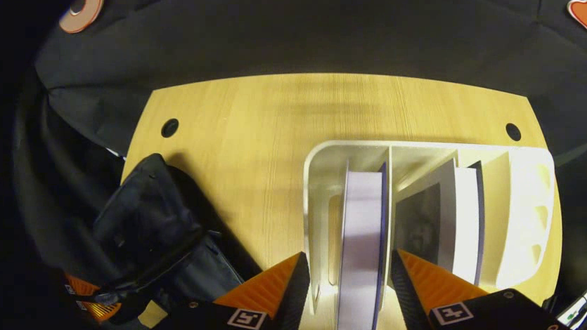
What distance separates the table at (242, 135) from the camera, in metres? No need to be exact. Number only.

0.44

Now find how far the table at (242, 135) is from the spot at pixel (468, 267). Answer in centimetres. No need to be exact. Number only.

43

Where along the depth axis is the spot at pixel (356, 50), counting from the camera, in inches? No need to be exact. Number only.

14

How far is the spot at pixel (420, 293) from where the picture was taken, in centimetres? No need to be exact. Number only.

8

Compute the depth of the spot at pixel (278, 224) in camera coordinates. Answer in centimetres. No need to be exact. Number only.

38

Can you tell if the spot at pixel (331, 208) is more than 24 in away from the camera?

no

